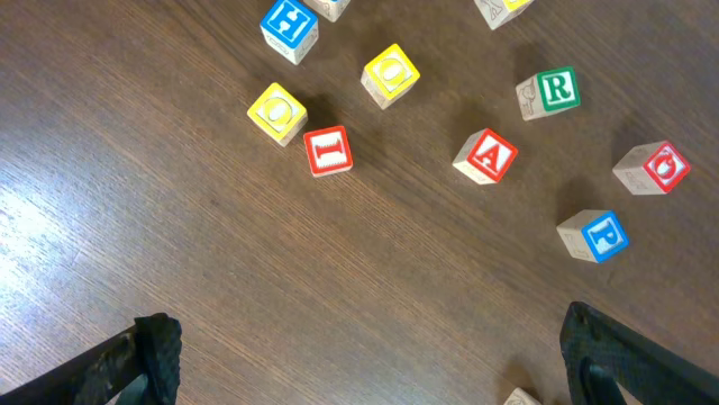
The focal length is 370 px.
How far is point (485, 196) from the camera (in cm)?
29.9
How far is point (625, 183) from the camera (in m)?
0.31
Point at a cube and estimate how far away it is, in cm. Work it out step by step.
Pixel: (649, 170)
Edge pixels: (632, 149), (672, 189)
Apparent span = √((672 − 632)² + (189 − 149)²) = 57 px
Actual span ≈ 4.2 cm
Distance = focal length × actual span ÷ apparent span = 370 × 4.2 ÷ 57 = 27.3 cm
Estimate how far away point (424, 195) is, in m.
0.29
